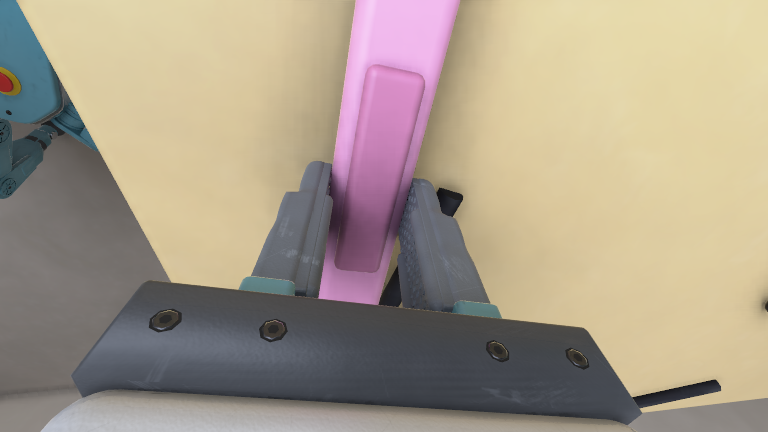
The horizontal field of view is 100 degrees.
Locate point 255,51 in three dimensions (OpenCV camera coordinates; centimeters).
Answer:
(-5.4, -7.0, 13.9)

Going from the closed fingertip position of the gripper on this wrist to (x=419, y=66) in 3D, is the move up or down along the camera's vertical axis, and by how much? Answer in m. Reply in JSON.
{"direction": "up", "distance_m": 0.044}

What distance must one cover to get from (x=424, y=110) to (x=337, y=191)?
0.048 m

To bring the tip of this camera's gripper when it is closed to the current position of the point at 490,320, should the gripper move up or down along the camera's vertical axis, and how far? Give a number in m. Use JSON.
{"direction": "down", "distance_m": 0.032}

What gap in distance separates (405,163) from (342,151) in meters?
0.025

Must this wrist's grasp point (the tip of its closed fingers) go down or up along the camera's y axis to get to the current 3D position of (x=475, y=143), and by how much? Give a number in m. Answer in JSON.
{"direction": "up", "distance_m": 0.029}

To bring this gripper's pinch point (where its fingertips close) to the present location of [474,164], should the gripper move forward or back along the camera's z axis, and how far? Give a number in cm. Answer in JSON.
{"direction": "forward", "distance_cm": 2.8}

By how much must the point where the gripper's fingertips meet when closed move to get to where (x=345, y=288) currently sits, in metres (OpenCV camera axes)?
(-0.011, 0.045, 0.010)

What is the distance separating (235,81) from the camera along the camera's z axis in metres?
0.145

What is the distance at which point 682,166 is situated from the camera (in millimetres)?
196

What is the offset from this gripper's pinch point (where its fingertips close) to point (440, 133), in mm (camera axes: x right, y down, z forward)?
(37, -33, 15)

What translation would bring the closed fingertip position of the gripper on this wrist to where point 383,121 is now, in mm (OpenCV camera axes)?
(8, -25, -34)

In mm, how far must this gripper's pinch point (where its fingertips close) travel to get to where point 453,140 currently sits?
57

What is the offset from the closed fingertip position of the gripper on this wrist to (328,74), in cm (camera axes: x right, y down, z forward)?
(-1.7, -5.4, -0.6)

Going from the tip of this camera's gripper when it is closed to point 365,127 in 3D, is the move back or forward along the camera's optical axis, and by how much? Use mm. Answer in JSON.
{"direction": "back", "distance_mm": 34}

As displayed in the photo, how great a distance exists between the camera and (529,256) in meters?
0.227

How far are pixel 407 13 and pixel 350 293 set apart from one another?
123mm

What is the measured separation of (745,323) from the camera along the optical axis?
30.9 cm

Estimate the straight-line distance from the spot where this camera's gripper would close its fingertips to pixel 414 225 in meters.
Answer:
0.041

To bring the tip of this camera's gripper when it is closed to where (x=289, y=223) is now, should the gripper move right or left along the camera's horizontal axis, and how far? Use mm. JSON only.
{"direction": "left", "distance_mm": 21}
